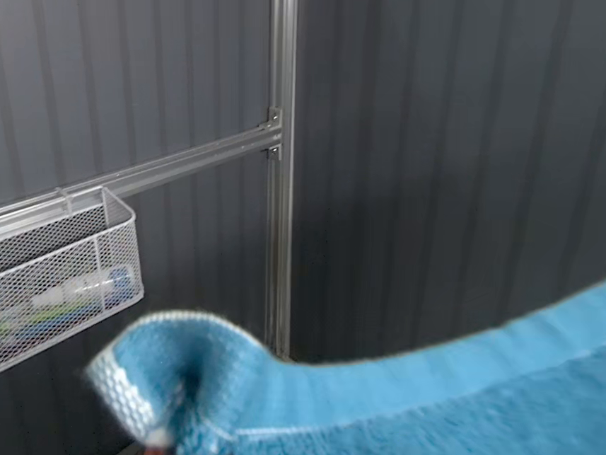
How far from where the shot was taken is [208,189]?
2.636 ft

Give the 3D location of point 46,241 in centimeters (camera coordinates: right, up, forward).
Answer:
(-33.2, -1.9, 56.5)

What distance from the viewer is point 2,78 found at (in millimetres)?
478

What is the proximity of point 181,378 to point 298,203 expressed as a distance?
0.849 meters

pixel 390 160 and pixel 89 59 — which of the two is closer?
pixel 89 59

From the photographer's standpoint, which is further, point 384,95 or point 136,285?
point 384,95

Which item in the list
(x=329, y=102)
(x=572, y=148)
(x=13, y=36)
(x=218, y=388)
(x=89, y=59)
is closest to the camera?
(x=218, y=388)

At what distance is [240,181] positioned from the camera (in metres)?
0.864

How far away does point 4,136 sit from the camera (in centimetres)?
49.9

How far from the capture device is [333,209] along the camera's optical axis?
89.0cm

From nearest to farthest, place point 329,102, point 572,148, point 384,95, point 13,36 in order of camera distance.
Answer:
point 13,36, point 572,148, point 384,95, point 329,102

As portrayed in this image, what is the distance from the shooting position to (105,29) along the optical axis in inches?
22.14

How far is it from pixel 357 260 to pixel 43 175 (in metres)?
0.549

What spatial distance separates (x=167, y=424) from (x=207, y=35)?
0.698 meters

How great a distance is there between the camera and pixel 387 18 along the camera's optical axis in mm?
716

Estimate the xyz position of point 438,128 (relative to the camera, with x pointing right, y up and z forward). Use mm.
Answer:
(182, 133, 725)

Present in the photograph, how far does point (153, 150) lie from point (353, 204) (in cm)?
35.7

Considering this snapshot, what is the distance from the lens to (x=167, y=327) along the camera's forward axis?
0.299ft

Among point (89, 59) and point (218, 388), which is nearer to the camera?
point (218, 388)

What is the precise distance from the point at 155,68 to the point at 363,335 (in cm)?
58.3

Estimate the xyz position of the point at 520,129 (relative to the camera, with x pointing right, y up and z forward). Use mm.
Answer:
(260, 117, 663)

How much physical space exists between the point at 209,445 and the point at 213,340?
0.017 meters

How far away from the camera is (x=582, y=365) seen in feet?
0.585
